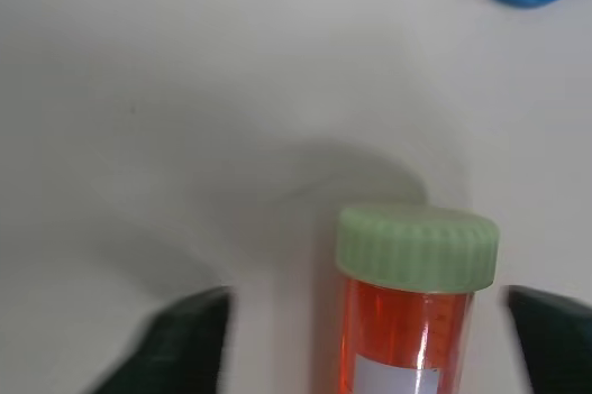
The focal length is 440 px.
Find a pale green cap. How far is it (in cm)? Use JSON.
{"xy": [425, 249], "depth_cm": 8.5}
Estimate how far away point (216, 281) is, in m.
0.108
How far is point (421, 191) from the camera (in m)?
0.110
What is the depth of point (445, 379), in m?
0.098
